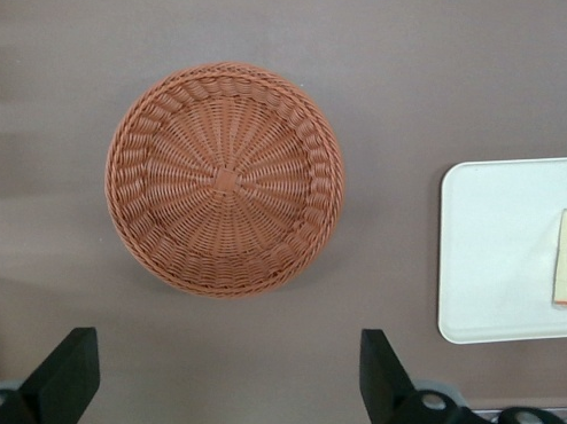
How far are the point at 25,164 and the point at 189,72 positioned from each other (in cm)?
26.2

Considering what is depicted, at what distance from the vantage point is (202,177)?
580 millimetres

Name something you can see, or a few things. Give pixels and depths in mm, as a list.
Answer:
- tray (492, 256): 644 mm
- basket (225, 182): 583 mm

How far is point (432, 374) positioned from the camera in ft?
2.230

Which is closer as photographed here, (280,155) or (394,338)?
(280,155)

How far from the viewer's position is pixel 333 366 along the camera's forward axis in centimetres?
66.6

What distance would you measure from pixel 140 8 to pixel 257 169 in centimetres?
25.2

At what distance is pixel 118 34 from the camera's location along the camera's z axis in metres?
0.548

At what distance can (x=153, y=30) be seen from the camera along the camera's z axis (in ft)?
1.804

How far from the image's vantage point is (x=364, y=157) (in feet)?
1.981

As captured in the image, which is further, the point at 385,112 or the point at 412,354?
the point at 412,354

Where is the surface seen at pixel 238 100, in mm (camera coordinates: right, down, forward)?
(-58, -142, 559)

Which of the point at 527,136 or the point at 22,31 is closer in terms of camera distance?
the point at 22,31

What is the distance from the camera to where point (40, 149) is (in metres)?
0.571

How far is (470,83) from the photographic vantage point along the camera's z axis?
59.3cm

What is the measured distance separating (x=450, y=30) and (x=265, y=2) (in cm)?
24.3

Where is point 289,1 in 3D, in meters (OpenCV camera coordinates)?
(0.008, -0.268, 0.555)

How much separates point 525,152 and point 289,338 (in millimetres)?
418
